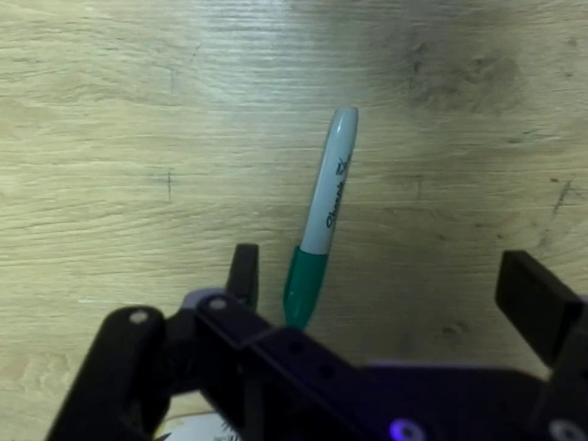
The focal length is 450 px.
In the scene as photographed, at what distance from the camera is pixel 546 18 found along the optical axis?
25.7 centimetres

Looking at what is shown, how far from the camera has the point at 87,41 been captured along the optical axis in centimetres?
26.0

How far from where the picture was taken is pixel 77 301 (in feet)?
0.957

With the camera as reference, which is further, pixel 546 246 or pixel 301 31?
pixel 546 246

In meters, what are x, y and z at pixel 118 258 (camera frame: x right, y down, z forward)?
(-0.113, 0.024, 0.286)

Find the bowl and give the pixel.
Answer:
[199,427]

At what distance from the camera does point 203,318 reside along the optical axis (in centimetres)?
11.3

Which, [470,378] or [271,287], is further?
[271,287]

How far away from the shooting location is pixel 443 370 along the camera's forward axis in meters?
0.098

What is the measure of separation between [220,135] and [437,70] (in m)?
0.133

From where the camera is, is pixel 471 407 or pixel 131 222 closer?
pixel 471 407

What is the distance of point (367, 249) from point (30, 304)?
0.223 m

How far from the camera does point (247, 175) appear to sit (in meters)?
0.276

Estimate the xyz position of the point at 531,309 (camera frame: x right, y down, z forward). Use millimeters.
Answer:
(72, 27, 138)

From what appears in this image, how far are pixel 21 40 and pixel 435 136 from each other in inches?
9.85

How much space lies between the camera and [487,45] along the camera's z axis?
260mm

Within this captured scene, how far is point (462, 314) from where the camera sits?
29.2 cm

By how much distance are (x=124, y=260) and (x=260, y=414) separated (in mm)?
213
